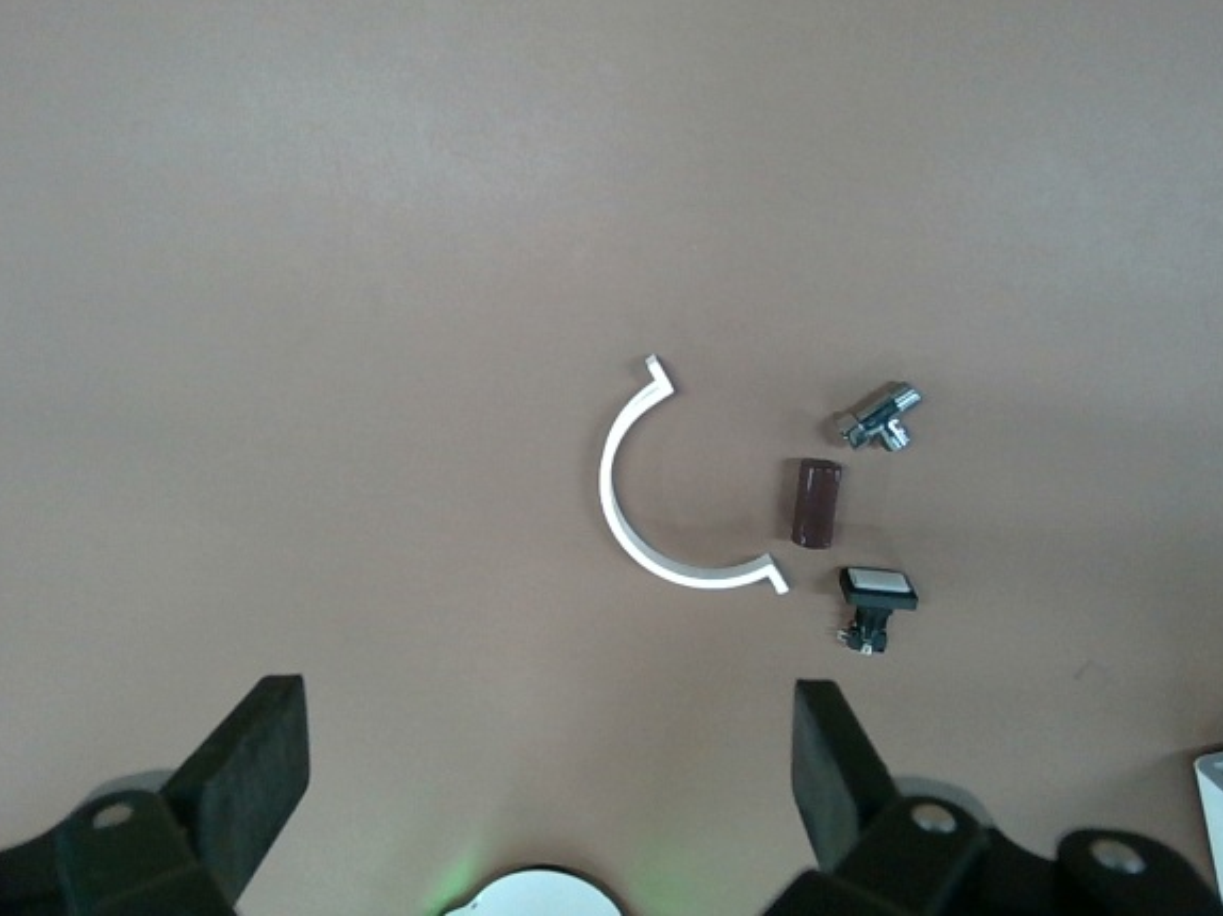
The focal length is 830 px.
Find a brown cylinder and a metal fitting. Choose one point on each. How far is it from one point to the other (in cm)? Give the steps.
Brown cylinder: at (819, 478), depth: about 59.0 cm
Metal fitting: at (876, 420), depth: about 58.2 cm
Gap in the image plane: about 5.6 cm
Depth gap = 59.0 - 58.2 = 0.8 cm
Distance = sqrt(gap in the image plane^2 + depth gap^2) = sqrt(5.6^2 + 0.8^2) = 5.7 cm
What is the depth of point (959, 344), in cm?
58.6
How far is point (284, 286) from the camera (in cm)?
60.7
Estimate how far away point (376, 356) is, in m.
0.614
